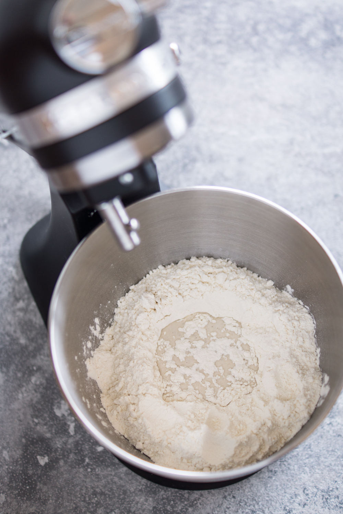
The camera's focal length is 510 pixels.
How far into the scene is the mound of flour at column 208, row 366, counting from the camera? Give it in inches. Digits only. 16.9
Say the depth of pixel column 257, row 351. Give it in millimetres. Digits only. 434
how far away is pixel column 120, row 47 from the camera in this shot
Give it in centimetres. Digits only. 24.8
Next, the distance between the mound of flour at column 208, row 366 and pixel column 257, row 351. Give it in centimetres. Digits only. 4.5
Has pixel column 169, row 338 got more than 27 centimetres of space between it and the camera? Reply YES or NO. YES
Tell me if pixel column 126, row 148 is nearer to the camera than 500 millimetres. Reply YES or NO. YES
